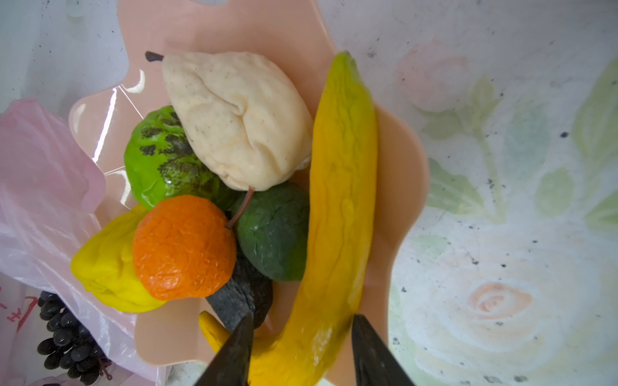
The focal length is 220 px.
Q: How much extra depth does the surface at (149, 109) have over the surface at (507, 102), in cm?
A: ~4.9 cm
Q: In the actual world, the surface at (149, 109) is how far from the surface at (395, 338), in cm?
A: ~25.3 cm
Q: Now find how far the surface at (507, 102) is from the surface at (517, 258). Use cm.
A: ~8.5 cm
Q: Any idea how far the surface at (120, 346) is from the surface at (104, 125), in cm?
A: ~17.2 cm
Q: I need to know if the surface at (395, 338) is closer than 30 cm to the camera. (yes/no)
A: yes
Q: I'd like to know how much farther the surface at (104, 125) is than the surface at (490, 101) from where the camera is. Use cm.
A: ~4.3 cm
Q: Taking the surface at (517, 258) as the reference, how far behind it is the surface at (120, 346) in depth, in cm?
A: ~5.5 cm
